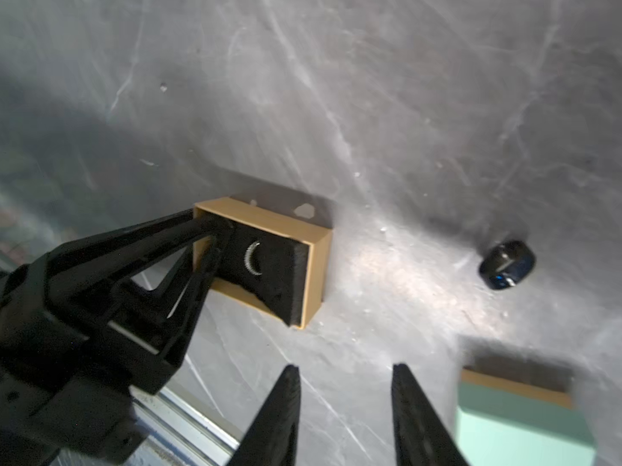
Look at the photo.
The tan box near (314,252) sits 15 cm from the camera.
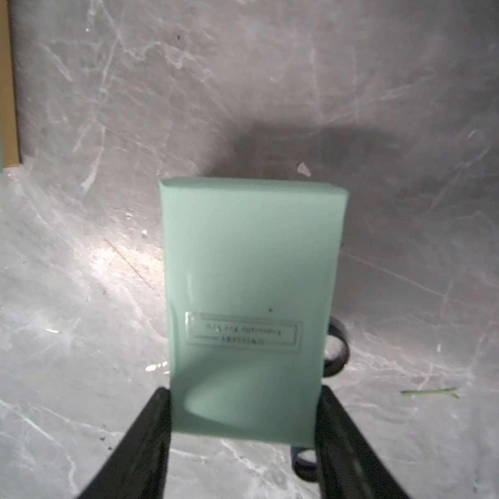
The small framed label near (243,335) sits 8 cm from the camera.
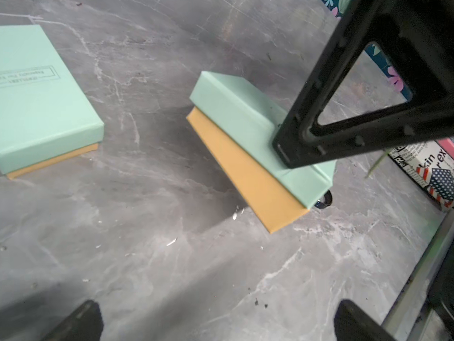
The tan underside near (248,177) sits 13 cm from the camera.
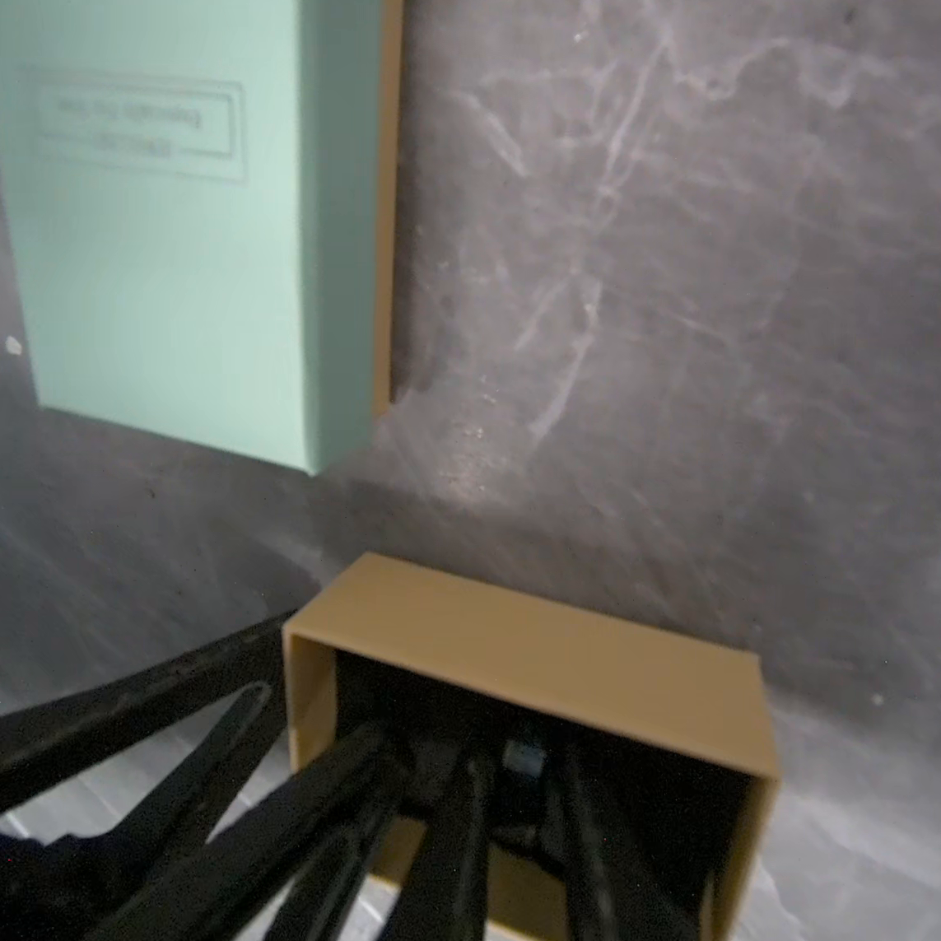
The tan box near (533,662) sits 9 cm from the camera.
